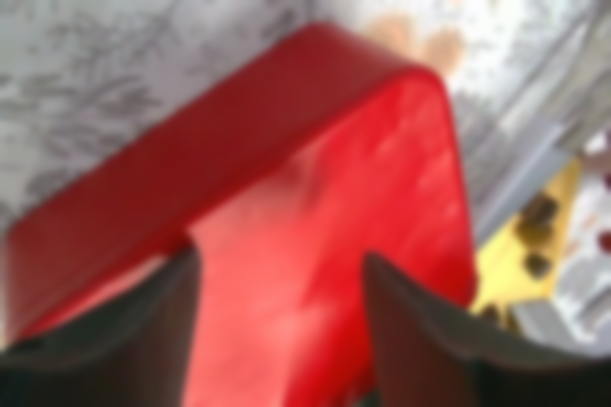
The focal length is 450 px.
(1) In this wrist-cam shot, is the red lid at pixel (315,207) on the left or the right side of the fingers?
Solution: Right
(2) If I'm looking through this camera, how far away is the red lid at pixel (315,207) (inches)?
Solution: 6.3 in
